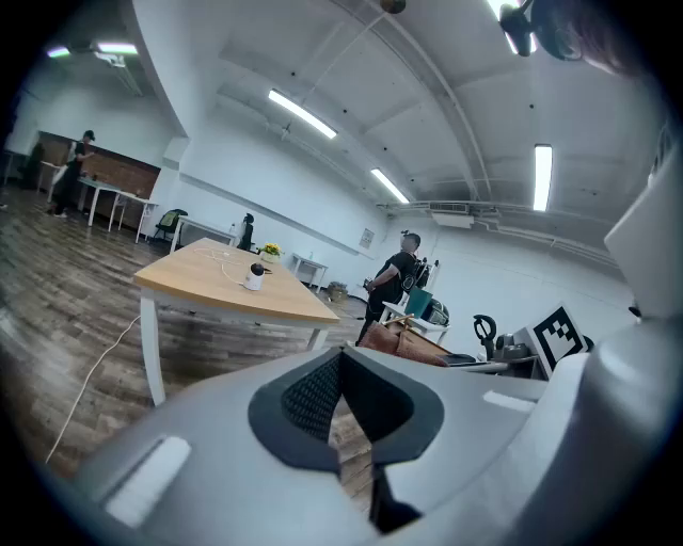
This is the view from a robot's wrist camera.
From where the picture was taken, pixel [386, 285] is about 185.3 cm away.
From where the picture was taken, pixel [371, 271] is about 521.0 cm away.
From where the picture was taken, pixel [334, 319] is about 73.2 cm away.
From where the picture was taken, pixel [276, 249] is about 142.7 cm away.
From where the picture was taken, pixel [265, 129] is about 261.8 cm away.
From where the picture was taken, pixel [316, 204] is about 376.4 cm away.
